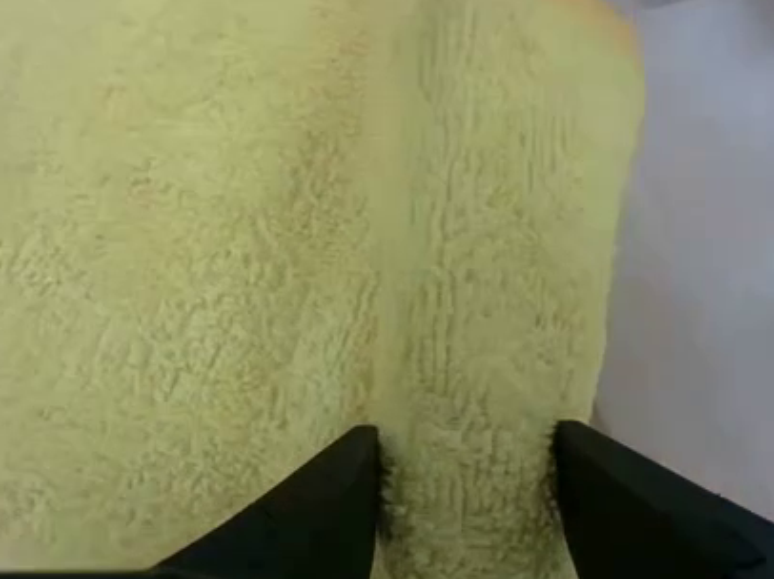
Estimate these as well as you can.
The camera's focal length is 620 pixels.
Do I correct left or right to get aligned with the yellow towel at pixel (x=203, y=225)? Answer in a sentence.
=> That's left.
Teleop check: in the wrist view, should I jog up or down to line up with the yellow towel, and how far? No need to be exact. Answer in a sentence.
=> Offset is 3 centimeters up.
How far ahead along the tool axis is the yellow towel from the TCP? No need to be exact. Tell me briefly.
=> 4 centimeters from the fingertips.
